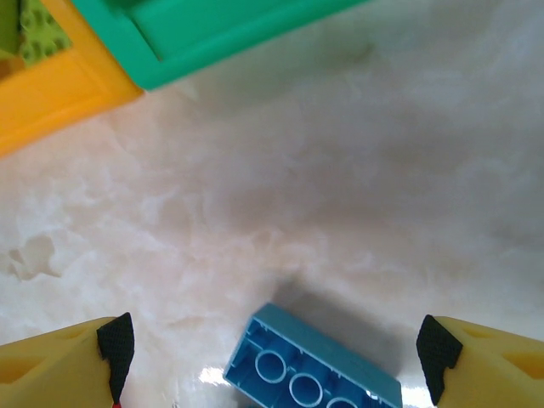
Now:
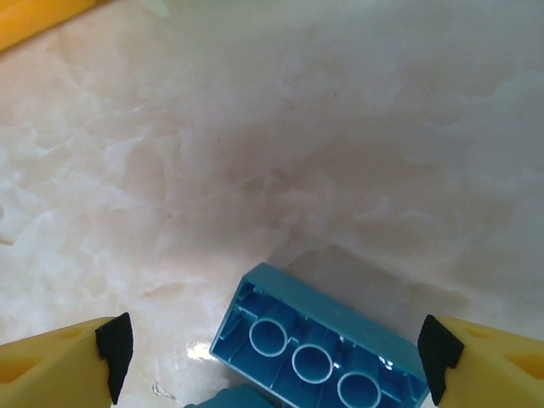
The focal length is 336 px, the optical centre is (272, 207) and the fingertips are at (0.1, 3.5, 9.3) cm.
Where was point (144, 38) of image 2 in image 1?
[177, 115]
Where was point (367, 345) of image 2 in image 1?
[351, 376]
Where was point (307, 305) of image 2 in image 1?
[303, 341]
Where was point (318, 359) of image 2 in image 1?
[311, 386]
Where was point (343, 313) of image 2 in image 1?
[334, 348]
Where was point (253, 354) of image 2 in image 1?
[258, 380]
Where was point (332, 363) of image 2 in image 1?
[322, 390]
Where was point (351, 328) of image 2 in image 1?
[339, 362]
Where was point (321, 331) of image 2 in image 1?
[315, 363]
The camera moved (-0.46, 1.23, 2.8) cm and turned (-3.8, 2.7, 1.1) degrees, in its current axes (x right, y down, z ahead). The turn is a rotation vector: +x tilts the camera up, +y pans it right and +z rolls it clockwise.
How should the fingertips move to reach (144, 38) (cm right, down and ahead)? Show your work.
Match in image 1: (177, 115)
Lens distortion: small
Corrected for the turn = (177, 115) rotated by (3.8, -2.7, -1.1) degrees = (155, 91)
Disparity in y = 91 - 38 = 53 px
Pixels from centre = 91 - 207 = -116 px
Depth = (focal length * move down - pixels from centre * move ahead) / disparity = (336 * 1.23 - (-116) * 2.8) / 53 = (413.28 - (-324.8)) / 53 = 738.08 / 53 = 13.9 cm
Right of the camera ≈ -5.4 cm
Down from the camera ≈ -7.1 cm
From the fingertips = (right, down, depth) - fingertips = (-5.4, -7.1, 13.9) - (0.1, 3.5, 9.3) = (-5.5, -10.6, 4.6) cm
Between the fingers? no
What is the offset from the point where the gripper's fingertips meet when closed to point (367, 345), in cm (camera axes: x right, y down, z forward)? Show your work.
Match in image 1: (351, 376)
Lens distortion: small
Corrected for the turn = (351, 376) rotated by (3.8, -2.7, -1.1) degrees = (335, 346)
Disparity in x = 335 - 367 = -32 px
Pixels from centre = 335 - 272 = 63 px
Depth = (focal length * move right - pixels from centre * move ahead) / disparity = (336 * (-0.46) - 63 * 2.8) / (-32) = (-154.56 - 176.4) / (-32) = -330.96 / (-32) = 10.3 cm
Right of the camera = (x - centre x) * depth / focal length = (367 - 272) * 10.3 / 336 = 2.9 cm
Down from the camera = (y - centre y) * depth / focal length = (345 - 207) * 10.3 / 336 = 4.2 cm
From the fingertips = (right, down, depth) - fingertips = (2.9, 4.2, 10.3) - (0.1, 3.5, 9.3) = (2.8, 0.7, 1.0) cm
Between the fingers? maybe
